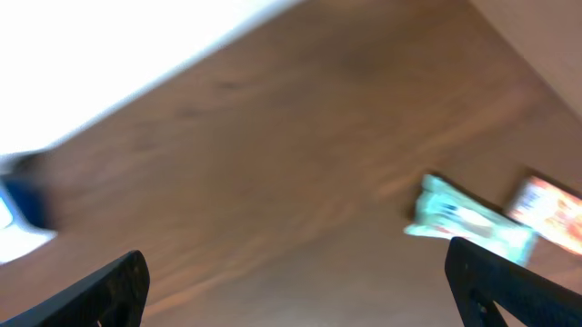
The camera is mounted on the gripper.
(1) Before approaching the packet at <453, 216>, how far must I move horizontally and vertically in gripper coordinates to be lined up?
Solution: 211 mm to the right, 149 mm down
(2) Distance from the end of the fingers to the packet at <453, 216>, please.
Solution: 355 mm
